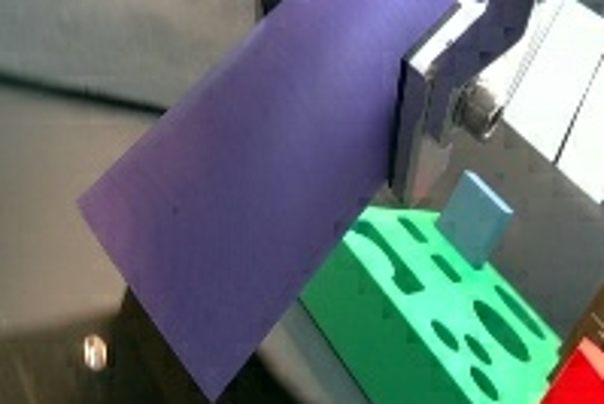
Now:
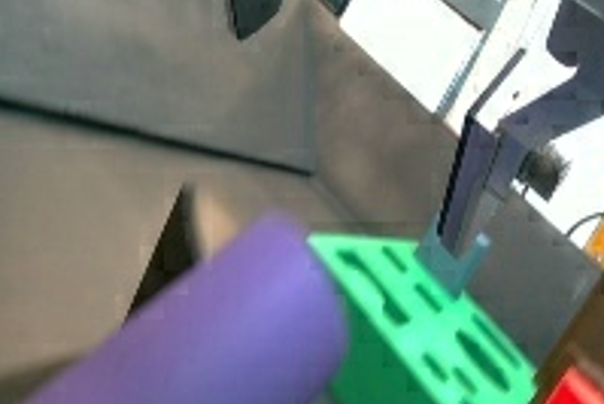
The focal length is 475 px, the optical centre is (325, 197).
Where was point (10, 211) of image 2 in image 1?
[27, 184]
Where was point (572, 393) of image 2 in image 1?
[586, 364]
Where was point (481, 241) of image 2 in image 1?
[502, 212]
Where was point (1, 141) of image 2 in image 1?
[22, 119]
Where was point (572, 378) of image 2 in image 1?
[587, 348]
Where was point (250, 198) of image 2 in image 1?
hidden
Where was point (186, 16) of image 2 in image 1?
out of view
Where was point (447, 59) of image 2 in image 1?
hidden
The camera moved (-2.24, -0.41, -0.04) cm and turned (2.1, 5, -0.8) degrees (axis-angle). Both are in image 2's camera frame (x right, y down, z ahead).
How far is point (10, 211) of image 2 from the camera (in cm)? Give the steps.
Same point in image 1: (27, 184)
Lens distortion: small
Without the rotation = (27, 184) rotated by (-2.1, -5, 0.8) degrees = (-34, 196)
Shift in x = -34 - 10 = -44 px
Pixels from centre = -34 - 325 = -359 px
Depth = (focal length * move right - pixels from centre * move ahead) / shift = (475 * (-2.24) - (-359) * (-0.04)) / (-44) = (-1064 - 14.36) / (-44) = -1078.36 / (-44) = 24.5 cm
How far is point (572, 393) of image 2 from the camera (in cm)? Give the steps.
Same point in image 1: (586, 364)
Lens distortion: small, but non-square pixels can throw off triangulation
Depth by eye ~ 26.8 cm
